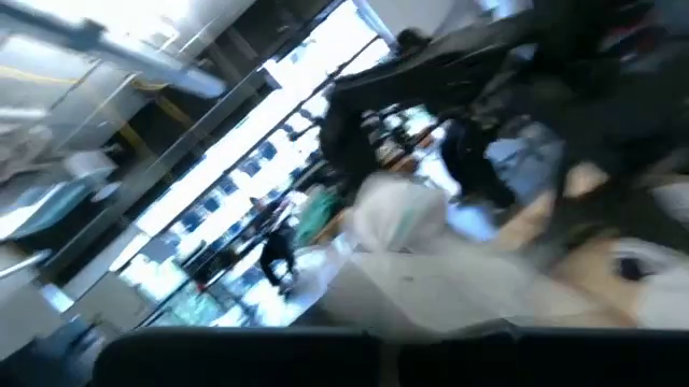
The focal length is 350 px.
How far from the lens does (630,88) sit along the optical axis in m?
0.227

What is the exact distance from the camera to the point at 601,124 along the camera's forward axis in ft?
0.825

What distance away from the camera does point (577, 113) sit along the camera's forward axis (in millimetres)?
261

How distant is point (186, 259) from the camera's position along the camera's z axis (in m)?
4.021

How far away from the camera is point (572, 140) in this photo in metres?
0.271

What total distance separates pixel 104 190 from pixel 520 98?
15.187 feet

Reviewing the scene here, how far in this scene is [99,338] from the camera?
11.191 ft

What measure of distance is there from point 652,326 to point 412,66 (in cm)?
40.6

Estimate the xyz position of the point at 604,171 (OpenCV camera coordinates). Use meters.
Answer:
(0.192, -0.019, 0.258)

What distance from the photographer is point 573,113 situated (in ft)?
0.863

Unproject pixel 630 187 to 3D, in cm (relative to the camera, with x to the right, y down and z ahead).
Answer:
(20.1, -0.6, 24.5)

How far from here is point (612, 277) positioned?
482 millimetres

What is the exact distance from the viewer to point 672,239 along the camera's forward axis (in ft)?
0.793

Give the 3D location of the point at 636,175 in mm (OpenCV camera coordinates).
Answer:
(207, -15, 246)

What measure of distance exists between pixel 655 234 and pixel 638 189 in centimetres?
3.6

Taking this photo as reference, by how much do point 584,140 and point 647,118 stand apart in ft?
0.131

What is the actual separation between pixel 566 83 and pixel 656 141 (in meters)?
0.071
